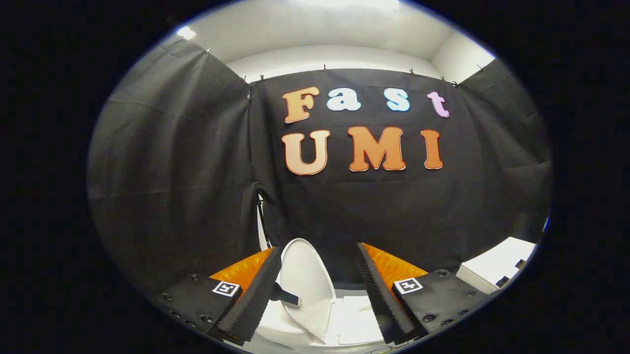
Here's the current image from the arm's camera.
Which lies at the greater depth: the point at (403, 177) or the point at (195, 134)?
1. the point at (195, 134) 2. the point at (403, 177)
2. the point at (403, 177)
Taking 50 cm as the threshold, is the point at (283, 103) beyond it from the camera?
1. No 2. Yes
2. Yes
Give me the depth of the point at (211, 85).
1. 41.8 cm 2. 69.1 cm
2. 69.1 cm
I want to know how far the point at (403, 177) is from the point at (283, 103).
1. 111.0 cm 2. 182.6 cm 3. 300.5 cm 4. 67.5 cm
1. 111.0 cm
For the log: distance between the point at (340, 66) and the point at (241, 142)?
1. 213.6 cm 2. 117.1 cm
2. 117.1 cm
From where this photo was taken, how far away is the point at (340, 66)?
1. 58.2 cm 2. 108.2 cm 3. 201.0 cm
2. 108.2 cm
Where along the depth axis is the point at (334, 223), counting from the camera?
1. 33.1 cm 2. 109.3 cm 3. 60.1 cm 4. 18.2 cm
2. 109.3 cm
